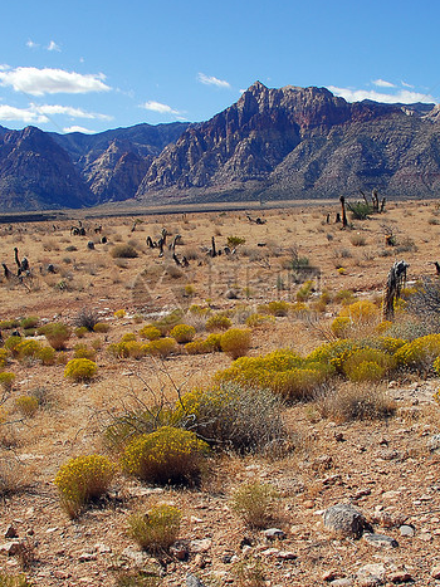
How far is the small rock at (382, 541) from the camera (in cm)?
482.4
